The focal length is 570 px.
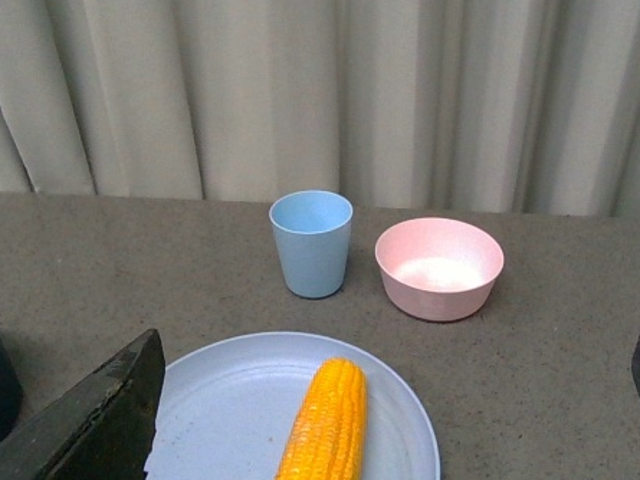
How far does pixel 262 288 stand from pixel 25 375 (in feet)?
0.71

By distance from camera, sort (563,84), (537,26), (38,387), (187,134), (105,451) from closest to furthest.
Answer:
(105,451) < (38,387) < (537,26) < (563,84) < (187,134)

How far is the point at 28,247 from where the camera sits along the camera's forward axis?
2.138 feet

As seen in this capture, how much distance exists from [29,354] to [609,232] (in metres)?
0.60

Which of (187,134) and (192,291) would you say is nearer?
(192,291)

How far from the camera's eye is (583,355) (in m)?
0.48

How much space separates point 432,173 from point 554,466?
39.1cm

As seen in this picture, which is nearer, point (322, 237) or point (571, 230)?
point (322, 237)

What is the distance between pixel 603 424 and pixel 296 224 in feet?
1.05

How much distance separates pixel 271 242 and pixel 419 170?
0.648 ft

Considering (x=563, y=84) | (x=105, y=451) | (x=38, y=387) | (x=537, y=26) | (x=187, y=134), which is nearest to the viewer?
(x=105, y=451)

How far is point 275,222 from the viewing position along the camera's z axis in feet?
1.80

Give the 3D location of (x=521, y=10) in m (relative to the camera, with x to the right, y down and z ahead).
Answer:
(0.205, -0.234, 0.564)

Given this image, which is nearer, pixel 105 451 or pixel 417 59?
pixel 105 451

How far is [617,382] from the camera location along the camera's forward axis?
1.477 ft

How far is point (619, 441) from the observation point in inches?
15.95

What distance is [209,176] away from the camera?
72.2 centimetres

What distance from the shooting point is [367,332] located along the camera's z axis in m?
0.51

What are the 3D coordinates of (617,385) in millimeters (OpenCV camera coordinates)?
(236, 115, 447)

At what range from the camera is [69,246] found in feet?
2.13

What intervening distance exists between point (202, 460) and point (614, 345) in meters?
0.35

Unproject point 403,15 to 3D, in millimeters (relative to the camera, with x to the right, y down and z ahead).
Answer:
(86, -233, 578)

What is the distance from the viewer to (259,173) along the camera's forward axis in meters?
0.70
